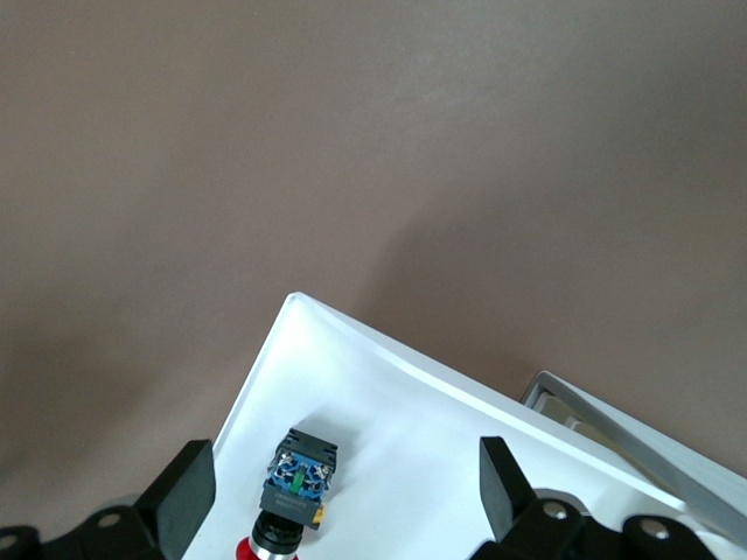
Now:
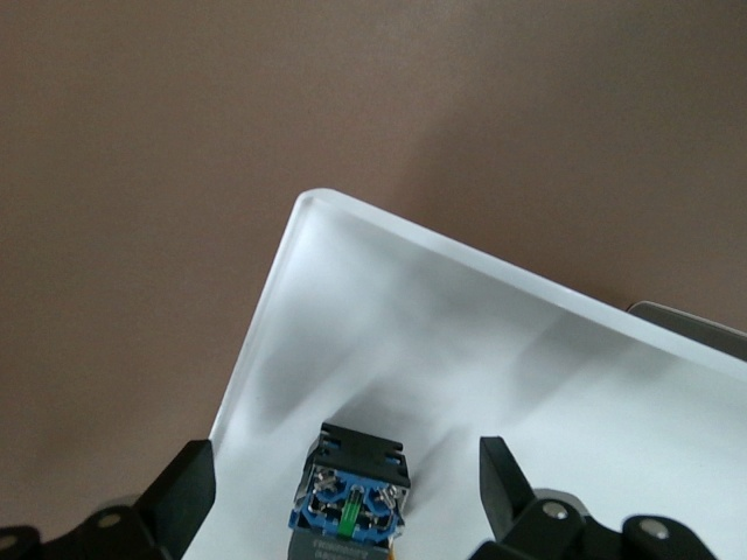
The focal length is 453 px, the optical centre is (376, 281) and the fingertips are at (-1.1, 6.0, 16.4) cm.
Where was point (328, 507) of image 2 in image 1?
[286, 474]
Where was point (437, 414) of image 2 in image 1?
[363, 430]
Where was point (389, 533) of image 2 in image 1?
[320, 494]
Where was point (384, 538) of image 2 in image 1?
[317, 496]
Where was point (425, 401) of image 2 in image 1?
[354, 420]
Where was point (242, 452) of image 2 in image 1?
[239, 442]
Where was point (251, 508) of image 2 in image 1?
[241, 477]
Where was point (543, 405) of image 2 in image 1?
[427, 430]
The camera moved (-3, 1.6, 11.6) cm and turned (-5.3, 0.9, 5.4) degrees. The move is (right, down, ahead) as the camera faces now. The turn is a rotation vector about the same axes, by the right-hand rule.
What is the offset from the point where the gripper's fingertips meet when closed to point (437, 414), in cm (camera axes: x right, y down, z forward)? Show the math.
Match in image 1: (363, 430)
Lens distortion: small
With the camera's turn undone = (363, 430) rotated by (5.3, -0.9, -5.4) degrees = (368, 386)
Parallax in x = 368 - 437 = -69 px
Pixels from centre = 368 - 376 = -8 px
Depth = (focal length · move right - pixels from centre · move ahead) / parallax = (453 · (-3) - (-8) · 11.6) / (-69) = (-1359 - (-92.8)) / (-69) = -1266.2 / (-69) = 18.4 cm
Right of the camera = (x - centre x) · depth / focal length = (437 - 376) · 18.4 / 453 = 2.5 cm
Down from the camera = (y - centre y) · depth / focal length = (414 - 281) · 18.4 / 453 = 5.4 cm
From the fingertips = (right, down, depth) - fingertips = (2.5, 5.4, 18.4) - (-1.1, 6.0, 16.4) = (3.6, -0.6, 2.0) cm
If I closed now, would that point be between the fingertips? no
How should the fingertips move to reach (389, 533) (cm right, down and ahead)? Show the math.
Match in image 1: (320, 494)
Lens distortion: small
With the camera's turn undone = (320, 494) rotated by (5.3, -0.9, -5.4) degrees = (333, 450)
Parallax in y = 450 - 533 = -83 px
Pixels from centre = 450 - 281 = 169 px
Depth = (focal length · move down - pixels from centre · move ahead) / parallax = (453 · 1.6 - 169 · 11.6) / (-83) = (724.8 - 1960.4) / (-83) = -1235.6 / (-83) = 14.9 cm
Right of the camera = (x - centre x) · depth / focal length = (389 - 376) · 14.9 / 453 = 0.4 cm
Down from the camera = (y - centre y) · depth / focal length = (533 - 281) · 14.9 / 453 = 8.3 cm
From the fingertips = (right, down, depth) - fingertips = (0.4, 8.3, 14.9) - (-1.1, 6.0, 16.4) = (1.5, 2.3, -1.5) cm
If I closed now, would that point be between the fingertips? no
